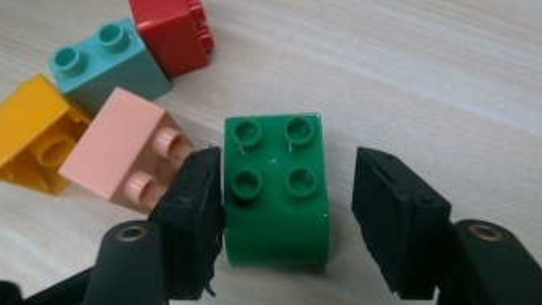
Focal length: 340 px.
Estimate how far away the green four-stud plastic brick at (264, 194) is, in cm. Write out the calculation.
Real size ≈ 2.6 cm
Edges: (225, 196), (327, 191)
Size in the image = √((327 - 225)² + (196 - 191)²) = 102 px
Distance from the camera = focal length · real size / size in the image = 340 · 2.6 / 102 = 8.7 cm
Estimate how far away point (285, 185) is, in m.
0.087
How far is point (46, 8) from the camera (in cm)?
16.2
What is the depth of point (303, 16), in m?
0.148
